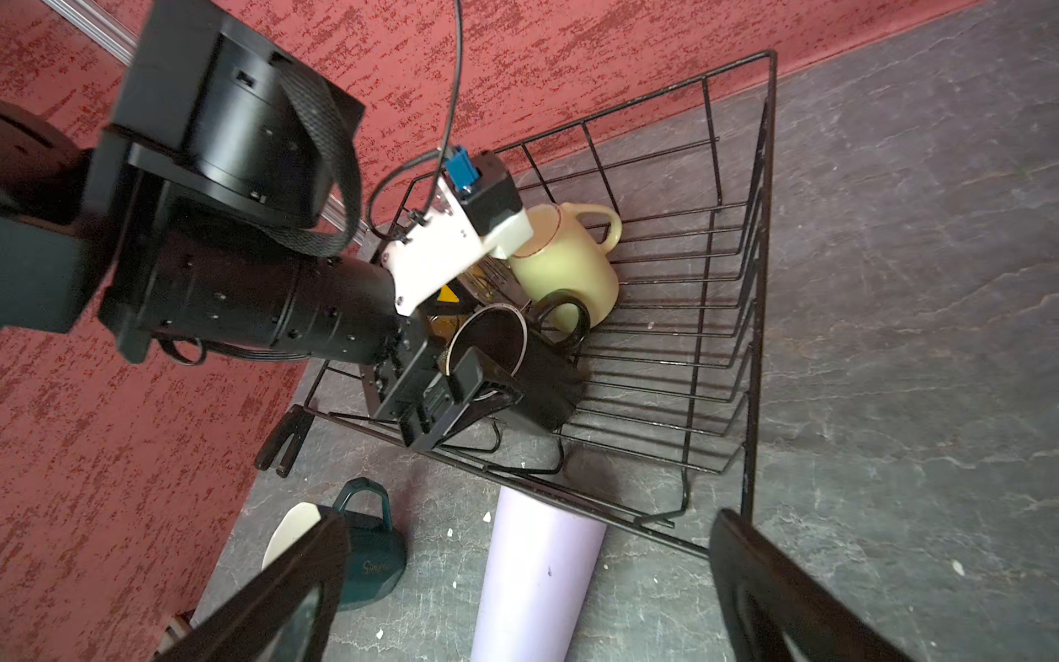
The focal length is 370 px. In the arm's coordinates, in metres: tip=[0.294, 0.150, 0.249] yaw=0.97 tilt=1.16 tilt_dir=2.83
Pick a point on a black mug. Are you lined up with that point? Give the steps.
Black mug: at (533, 373)
Spot straight below the gripper: (710, 581)
Gap right in the image ≈ -0.074 m
Gap up in the image ≈ 0.122 m
Image right, in the arm's axes = (cos(yaw), sin(yaw)) = (cos(0.97), sin(0.97)) = (0.565, 0.825)
Image up, in the arm's axes = (-sin(yaw), cos(yaw)) = (-0.825, 0.565)
Move = gap right × image right + gap up × image up = -0.074 × (0.565, 0.825) + 0.122 × (-0.825, 0.565) = (-0.142, 0.008) m
Target = tip + move = (0.294, 0.150) + (-0.142, 0.008) = (0.152, 0.158) m
Length of the move = √((-0.142)² + 0.008²) = 0.142 m
Lined up (within 0.02 m)? 0.142 ≥ 0.02, so no
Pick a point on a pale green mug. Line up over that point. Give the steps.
Pale green mug: at (567, 264)
Spot straight below the gripper: (710, 581)
Gap right in the image ≈ -0.037 m
Gap up in the image ≈ 0.206 m
Image right, in the arm's axes = (cos(yaw), sin(yaw)) = (cos(0.97), sin(0.97)) = (0.565, 0.825)
Image up, in the arm's axes = (-sin(yaw), cos(yaw)) = (-0.825, 0.565)
Move = gap right × image right + gap up × image up = -0.037 × (0.565, 0.825) + 0.206 × (-0.825, 0.565) = (-0.191, 0.086) m
Target = tip + move = (0.294, 0.150) + (-0.191, 0.086) = (0.103, 0.236) m
Length of the move = √((-0.191)² + 0.086²) = 0.209 m
Lined up before the move (within 0.02 m)? 0.209 ≥ 0.02, so no
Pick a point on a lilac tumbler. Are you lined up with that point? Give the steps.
Lilac tumbler: at (538, 572)
Spot straight below the gripper: (710, 581)
Gap right in the image ≈ -0.094 m
Gap up in the image ≈ 0.003 m
Image right, in the arm's axes = (cos(yaw), sin(yaw)) = (cos(0.97), sin(0.97)) = (0.565, 0.825)
Image up, in the arm's axes = (-sin(yaw), cos(yaw)) = (-0.825, 0.565)
Move = gap right × image right + gap up × image up = -0.094 × (0.565, 0.825) + 0.003 × (-0.825, 0.565) = (-0.056, -0.076) m
Target = tip + move = (0.294, 0.150) + (-0.056, -0.076) = (0.238, 0.074) m
Length of the move = √((-0.056)² + (-0.076)²) = 0.094 m
Lined up (within 0.02 m)? 0.094 ≥ 0.02, so no
